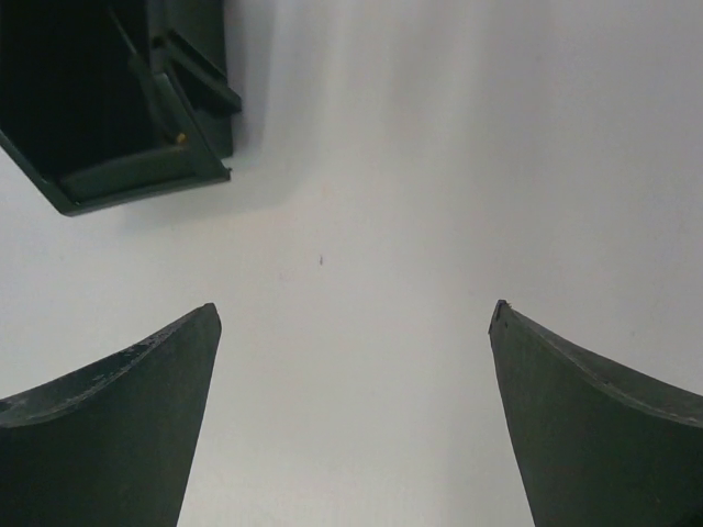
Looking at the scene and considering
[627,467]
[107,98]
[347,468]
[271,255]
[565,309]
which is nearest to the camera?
[627,467]

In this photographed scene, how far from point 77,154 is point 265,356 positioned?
0.172m

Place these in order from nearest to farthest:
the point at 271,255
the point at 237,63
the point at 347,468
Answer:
the point at 347,468
the point at 271,255
the point at 237,63

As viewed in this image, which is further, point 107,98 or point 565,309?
point 107,98

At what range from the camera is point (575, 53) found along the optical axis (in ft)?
0.789

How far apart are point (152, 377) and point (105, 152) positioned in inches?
10.52

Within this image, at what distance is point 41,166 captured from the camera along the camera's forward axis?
0.268 m

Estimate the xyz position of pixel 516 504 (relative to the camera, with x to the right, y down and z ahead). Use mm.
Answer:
(80, 117, 226)

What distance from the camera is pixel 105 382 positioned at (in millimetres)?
88

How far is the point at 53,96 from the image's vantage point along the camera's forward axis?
11.41 inches

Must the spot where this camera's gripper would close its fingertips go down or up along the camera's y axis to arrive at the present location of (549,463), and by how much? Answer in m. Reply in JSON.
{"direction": "down", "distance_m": 0.028}

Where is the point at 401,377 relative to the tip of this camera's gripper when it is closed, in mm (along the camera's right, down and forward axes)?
(25, 43, 100)

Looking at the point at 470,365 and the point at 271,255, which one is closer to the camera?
the point at 470,365

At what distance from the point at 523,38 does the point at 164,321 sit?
0.264 meters

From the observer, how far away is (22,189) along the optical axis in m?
0.345

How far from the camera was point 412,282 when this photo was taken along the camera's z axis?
253 mm

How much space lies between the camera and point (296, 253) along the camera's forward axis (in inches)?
10.81

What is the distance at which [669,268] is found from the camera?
0.218m

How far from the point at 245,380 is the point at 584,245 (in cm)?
19.7

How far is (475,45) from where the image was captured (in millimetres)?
256

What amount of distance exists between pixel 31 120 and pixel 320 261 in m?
0.185

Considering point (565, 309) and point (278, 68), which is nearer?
point (565, 309)

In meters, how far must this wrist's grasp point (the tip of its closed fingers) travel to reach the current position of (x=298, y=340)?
0.126

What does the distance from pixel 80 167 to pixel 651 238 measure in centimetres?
32.2

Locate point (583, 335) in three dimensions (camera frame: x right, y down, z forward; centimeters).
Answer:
(11.2, 3.5, 22.6)

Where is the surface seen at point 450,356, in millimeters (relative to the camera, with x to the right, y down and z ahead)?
(51, 48, 243)

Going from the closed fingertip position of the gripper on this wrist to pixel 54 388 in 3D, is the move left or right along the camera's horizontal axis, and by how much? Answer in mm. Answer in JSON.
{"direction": "left", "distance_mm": 55}
